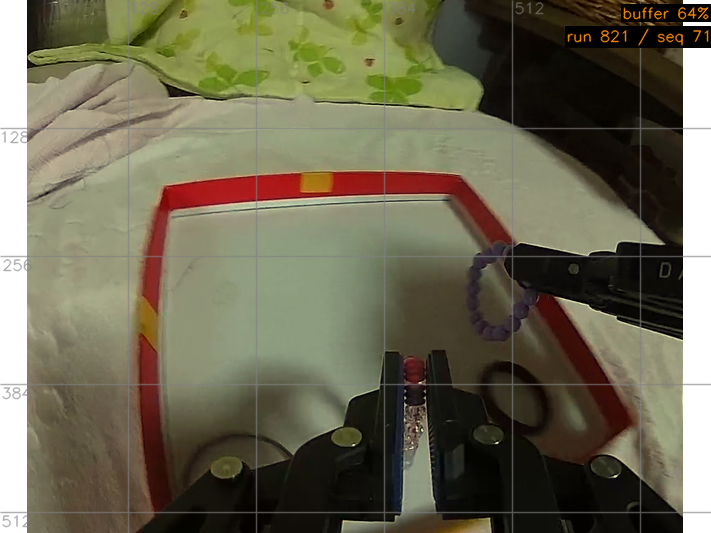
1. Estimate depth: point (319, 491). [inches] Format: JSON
{"result_in": 2.5}
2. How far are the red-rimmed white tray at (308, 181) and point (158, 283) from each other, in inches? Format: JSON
{"result_in": 5.8}
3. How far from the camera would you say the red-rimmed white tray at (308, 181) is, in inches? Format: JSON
{"result_in": 12.1}
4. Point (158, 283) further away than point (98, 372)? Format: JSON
{"result": true}
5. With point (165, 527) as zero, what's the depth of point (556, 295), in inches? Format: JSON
{"result_in": 4.5}
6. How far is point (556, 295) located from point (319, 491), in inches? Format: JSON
{"result_in": 5.9}
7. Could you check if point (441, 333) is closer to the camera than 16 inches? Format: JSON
{"result": true}
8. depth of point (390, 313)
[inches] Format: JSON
{"result_in": 9.8}
